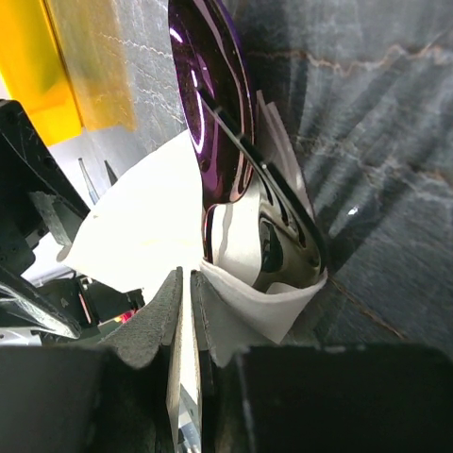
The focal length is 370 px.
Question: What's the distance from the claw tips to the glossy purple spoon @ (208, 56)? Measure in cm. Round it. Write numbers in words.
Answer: nine centimetres

